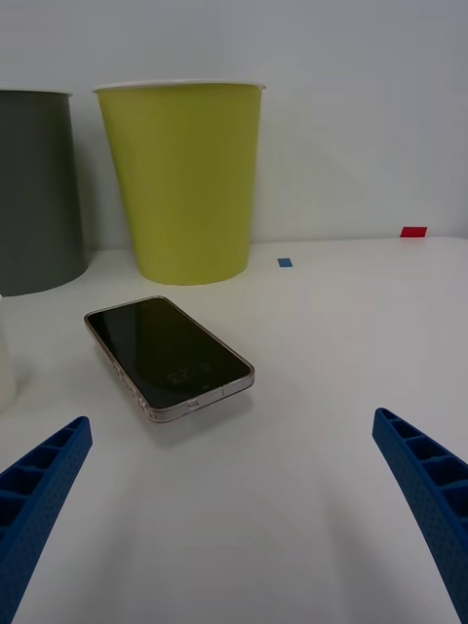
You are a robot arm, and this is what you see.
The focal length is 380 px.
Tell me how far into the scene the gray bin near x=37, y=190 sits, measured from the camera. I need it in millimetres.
447
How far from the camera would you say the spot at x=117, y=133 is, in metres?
0.423
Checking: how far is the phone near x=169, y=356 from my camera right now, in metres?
0.281
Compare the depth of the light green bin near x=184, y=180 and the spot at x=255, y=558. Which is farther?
light green bin near x=184, y=180
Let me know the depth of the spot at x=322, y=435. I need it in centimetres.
26.1
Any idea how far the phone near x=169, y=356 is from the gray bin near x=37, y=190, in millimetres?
303
